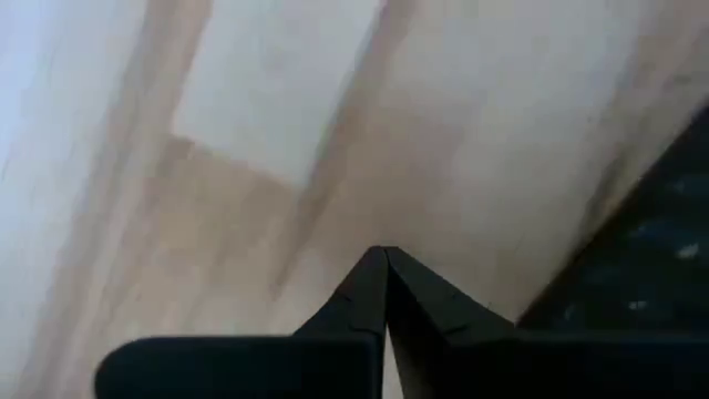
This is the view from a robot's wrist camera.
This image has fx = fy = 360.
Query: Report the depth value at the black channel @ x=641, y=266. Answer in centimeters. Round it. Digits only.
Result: 9
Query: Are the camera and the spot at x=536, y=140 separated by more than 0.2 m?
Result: no
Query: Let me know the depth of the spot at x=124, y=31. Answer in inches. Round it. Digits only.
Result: 4
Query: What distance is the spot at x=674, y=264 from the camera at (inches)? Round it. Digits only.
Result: 4
